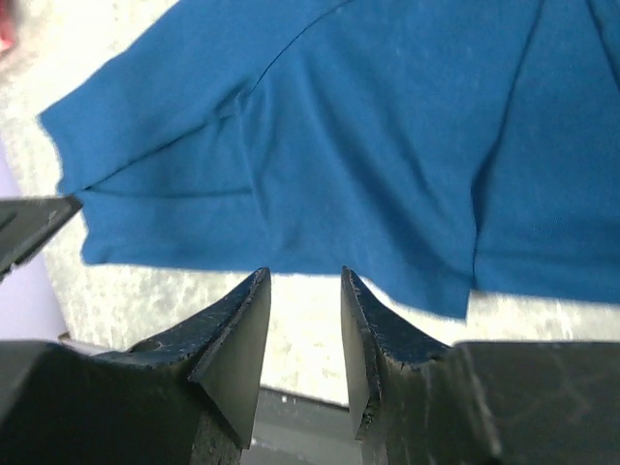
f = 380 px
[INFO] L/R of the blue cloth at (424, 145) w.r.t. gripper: right
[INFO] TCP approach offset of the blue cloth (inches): 3.7
